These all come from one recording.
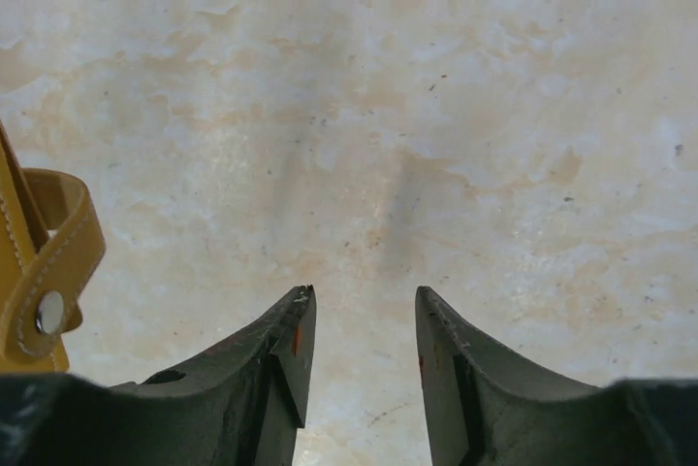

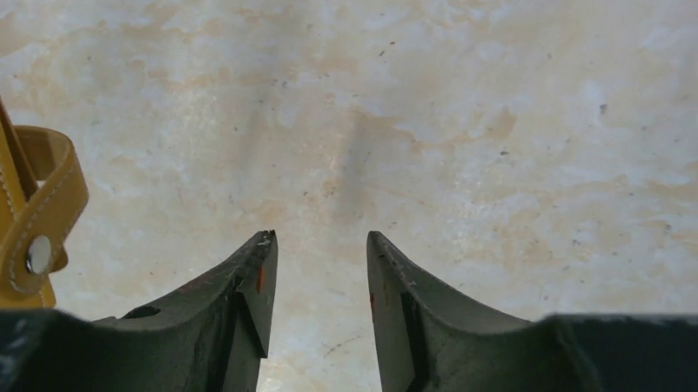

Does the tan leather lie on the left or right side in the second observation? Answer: Left.
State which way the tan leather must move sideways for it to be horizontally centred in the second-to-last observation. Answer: Right.
